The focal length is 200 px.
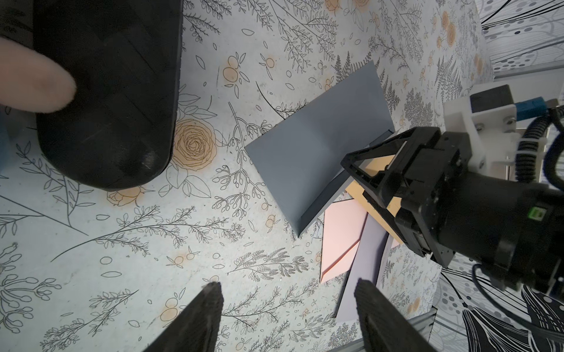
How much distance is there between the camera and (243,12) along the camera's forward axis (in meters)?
0.17

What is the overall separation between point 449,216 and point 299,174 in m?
0.14

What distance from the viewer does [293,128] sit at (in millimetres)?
216

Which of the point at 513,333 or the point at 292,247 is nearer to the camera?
the point at 292,247

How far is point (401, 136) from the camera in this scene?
0.560ft

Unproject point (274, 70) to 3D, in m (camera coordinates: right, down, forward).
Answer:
(-0.011, -0.097, 0.193)

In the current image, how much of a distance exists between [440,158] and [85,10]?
0.706 ft

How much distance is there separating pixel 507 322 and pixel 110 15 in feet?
3.00

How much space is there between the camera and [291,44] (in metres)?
0.20

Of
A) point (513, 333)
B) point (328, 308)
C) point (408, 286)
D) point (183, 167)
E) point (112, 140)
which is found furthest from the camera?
point (513, 333)

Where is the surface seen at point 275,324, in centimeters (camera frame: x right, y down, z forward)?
(-1.2, 17.2, 24.7)

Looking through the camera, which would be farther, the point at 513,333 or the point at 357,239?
the point at 513,333

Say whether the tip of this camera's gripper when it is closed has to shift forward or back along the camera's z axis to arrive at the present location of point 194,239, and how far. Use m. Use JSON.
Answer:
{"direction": "forward", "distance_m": 0.079}

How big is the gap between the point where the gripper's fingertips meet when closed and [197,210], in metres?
0.11

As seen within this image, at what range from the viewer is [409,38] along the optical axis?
1.028 ft

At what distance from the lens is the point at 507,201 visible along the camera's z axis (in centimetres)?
11.9

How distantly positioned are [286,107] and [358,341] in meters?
0.42

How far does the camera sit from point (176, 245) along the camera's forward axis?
16.7 cm

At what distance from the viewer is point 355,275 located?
12.58 inches

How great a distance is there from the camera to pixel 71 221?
129 mm

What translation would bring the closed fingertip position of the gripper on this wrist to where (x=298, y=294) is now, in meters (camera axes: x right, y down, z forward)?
(0.016, 0.093, 0.165)

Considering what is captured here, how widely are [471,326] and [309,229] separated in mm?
695

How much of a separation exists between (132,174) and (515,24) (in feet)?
2.75

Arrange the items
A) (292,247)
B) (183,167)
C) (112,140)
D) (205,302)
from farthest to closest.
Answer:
(292,247)
(183,167)
(112,140)
(205,302)

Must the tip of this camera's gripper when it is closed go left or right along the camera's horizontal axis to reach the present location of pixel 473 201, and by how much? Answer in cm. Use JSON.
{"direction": "right", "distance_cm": 12.3}

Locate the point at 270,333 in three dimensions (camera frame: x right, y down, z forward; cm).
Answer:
(-1.9, 18.1, 24.4)
